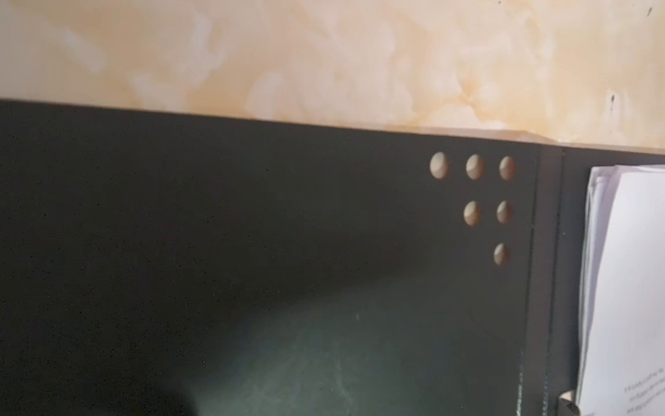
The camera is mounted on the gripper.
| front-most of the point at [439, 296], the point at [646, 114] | point at [439, 296] |
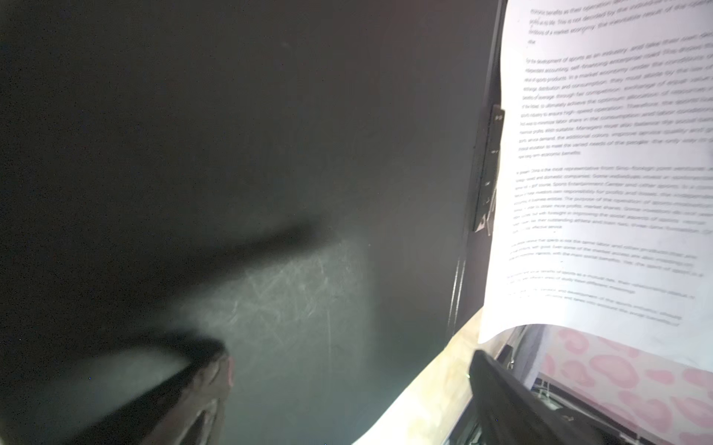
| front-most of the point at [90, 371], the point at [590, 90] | point at [90, 371] |
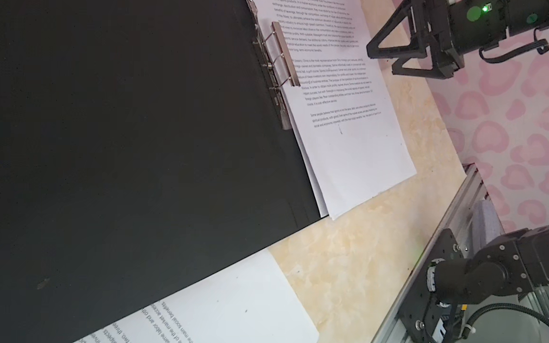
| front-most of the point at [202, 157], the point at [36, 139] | point at [36, 139] |
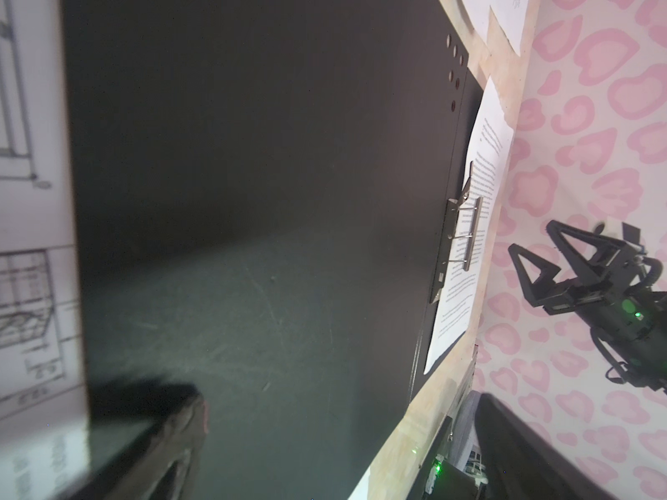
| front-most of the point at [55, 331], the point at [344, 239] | point at [55, 331] |
